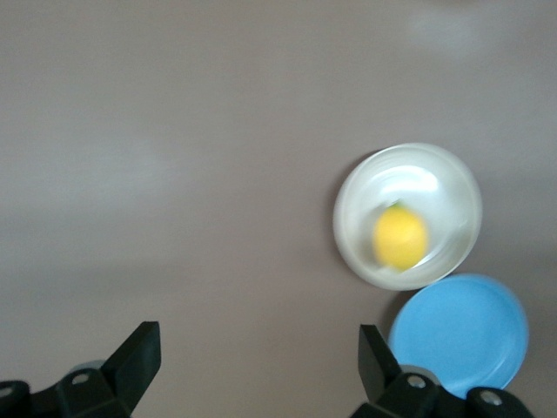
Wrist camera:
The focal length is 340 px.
**Question:** What is the distance between the yellow lemon @ (400, 237) and the point at (214, 18), measured point to point?
**Answer:** 377 mm

**Question:** how far the point at (302, 354) from the empty blue plate @ (460, 331)
**Answer:** 238 mm

**Question:** Along the viewing direction, how far away is the beige plate @ (439, 179)?
**Answer:** 470 mm

**Question:** checking depth order, the yellow lemon @ (400, 237) or the point at (260, 304) nearer the camera?
**Answer:** the yellow lemon @ (400, 237)

